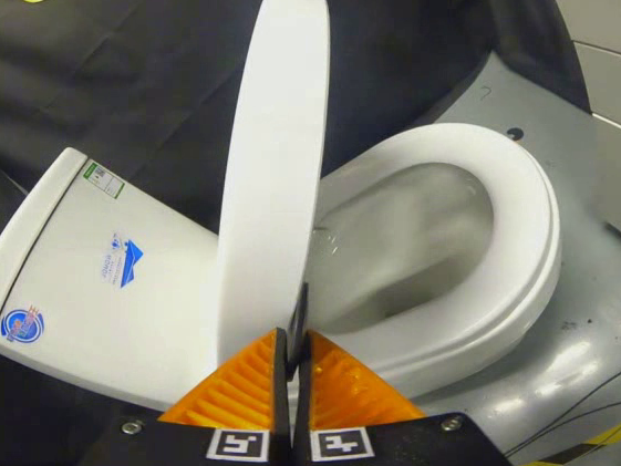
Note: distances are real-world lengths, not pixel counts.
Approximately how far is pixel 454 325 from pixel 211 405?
0.828ft

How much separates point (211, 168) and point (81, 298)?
2.793ft

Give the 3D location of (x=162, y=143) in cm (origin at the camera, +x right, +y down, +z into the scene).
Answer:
(-47.5, -31.4, 103.4)

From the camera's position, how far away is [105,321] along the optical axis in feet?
1.218

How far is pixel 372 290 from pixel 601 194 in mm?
540

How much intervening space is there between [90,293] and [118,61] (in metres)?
0.847

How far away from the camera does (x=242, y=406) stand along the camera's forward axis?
0.094 meters

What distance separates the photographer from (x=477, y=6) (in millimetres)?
810

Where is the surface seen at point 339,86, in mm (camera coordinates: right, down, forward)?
(93, -515, 1018)

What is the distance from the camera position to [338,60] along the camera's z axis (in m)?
0.956

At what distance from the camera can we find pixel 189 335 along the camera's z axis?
1.513ft

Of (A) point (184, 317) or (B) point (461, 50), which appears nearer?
(A) point (184, 317)

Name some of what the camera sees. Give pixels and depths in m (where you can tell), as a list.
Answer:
- white seat ring (520, 213)
- white toilet lid (275, 168)
- tank (100, 268): 0.406 m

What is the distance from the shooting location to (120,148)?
1.005 metres

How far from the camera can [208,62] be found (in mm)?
891

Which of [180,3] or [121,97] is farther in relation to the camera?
[121,97]

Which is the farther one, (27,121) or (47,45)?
(27,121)

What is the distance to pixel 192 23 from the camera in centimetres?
79.7
